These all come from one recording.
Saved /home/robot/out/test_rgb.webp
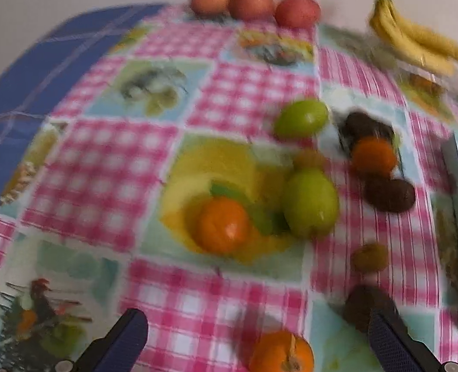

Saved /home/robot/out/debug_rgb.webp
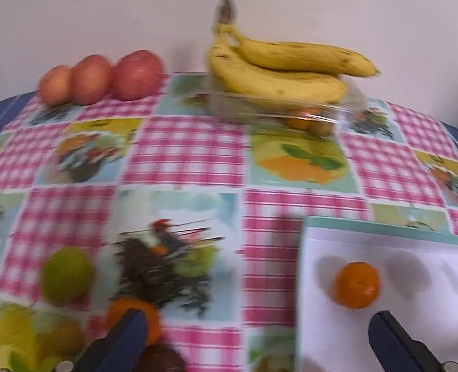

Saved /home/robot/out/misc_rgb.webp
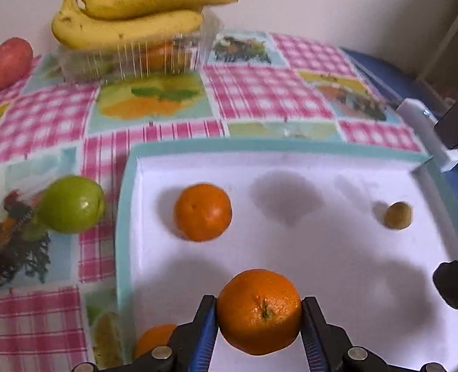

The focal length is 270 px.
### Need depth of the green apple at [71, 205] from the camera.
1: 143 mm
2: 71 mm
1

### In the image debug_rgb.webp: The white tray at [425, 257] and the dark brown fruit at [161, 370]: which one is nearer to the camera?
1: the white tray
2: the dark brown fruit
2

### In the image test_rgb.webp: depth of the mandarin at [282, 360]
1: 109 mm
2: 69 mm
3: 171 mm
1

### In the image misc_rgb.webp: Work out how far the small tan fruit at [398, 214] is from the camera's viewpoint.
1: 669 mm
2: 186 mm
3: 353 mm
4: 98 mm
2

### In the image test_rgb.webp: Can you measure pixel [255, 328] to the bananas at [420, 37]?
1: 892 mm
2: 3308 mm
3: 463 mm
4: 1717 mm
3

